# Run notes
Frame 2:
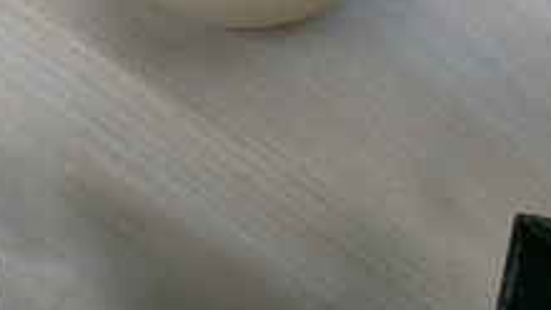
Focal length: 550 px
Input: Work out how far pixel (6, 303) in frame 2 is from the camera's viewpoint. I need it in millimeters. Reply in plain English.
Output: 117 mm or so.
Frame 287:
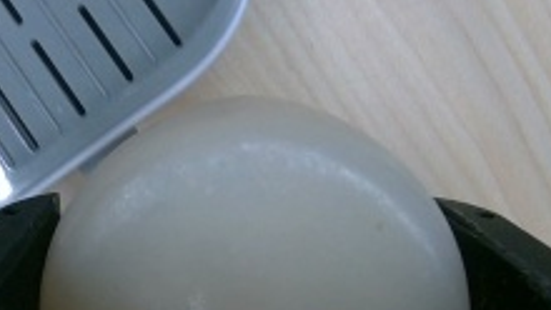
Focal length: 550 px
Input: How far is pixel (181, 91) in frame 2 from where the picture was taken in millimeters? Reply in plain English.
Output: Roughly 117 mm.
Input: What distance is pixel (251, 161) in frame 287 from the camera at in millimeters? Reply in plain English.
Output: Around 74 mm.
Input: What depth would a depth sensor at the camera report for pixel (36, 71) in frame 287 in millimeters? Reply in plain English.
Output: It's about 154 mm away.
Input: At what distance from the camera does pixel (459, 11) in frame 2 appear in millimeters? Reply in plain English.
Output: Depth: 125 mm.
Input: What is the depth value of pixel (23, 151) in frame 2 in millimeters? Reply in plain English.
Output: Looks like 113 mm.
